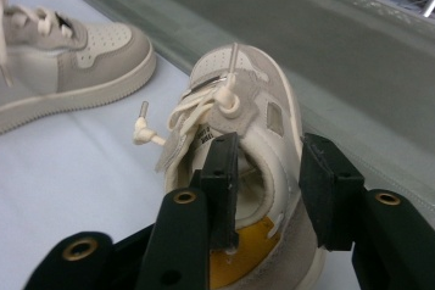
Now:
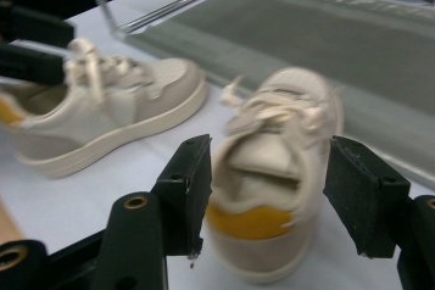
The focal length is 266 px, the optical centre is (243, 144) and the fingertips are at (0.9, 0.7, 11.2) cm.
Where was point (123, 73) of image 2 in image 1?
[47, 31]
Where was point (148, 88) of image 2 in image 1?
[76, 54]
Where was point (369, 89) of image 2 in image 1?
[331, 90]
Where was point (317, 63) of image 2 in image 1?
[284, 53]
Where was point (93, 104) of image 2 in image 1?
out of view
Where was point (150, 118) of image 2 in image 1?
[80, 89]
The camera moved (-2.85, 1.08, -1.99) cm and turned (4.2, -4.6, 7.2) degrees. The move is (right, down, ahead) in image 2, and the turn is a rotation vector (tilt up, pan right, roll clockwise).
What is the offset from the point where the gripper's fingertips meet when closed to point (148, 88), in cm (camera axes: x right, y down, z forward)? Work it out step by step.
Match in image 1: (76, 54)
Lens distortion: small
With the camera's turn undone = (76, 54) rotated by (-4.2, 4.6, -7.2) degrees = (99, 98)
Shift in x = 99 − 148 = -49 px
Pixels from centre = 99 − 243 = -144 px
Depth = (focal length × move right − pixels from centre × move ahead) / shift = (266 × (-2.85) − (-144) × (-1.99)) / (-49) = (-758.1 − 286.56) / (-49) = -1044.66 / (-49) = 21.3 cm
Right of the camera = (x − centre x) × depth / focal length = (148 − 243) × 21.3 / 266 = -7.6 cm
Down from the camera = (y − centre y) × depth / focal length = (88 − 144) × 21.3 / 266 = -4.5 cm
Offset = (right, down, depth) − fingertips = (-7.6, -4.5, 21.3) − (0.9, 0.7, 11.2) = (-8.5, -5.2, 10.1) cm
Between the fingers? no
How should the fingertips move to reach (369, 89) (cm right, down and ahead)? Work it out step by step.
Match in image 1: (331, 90)
Lens distortion: small
With the camera's turn undone = (331, 90) rotated by (-4.2, 4.6, -7.2) degrees = (347, 97)
Shift in x = 347 − 369 = -22 px
Pixels from centre = 347 − 243 = 104 px
Depth = (focal length × move right − pixels from centre × move ahead) / shift = (266 × (-2.85) − 104 × (-1.99)) / (-22) = (-758.1 − (-206.96)) / (-22) = -551.14 / (-22) = 25.1 cm
Right of the camera ≈ 12.0 cm
Down from the camera ≈ -5.2 cm
Offset = (right, down, depth) − fingertips = (12.0, -5.2, 25.1) − (0.9, 0.7, 11.2) = (11.1, -5.9, 13.9) cm
Between the fingers? no
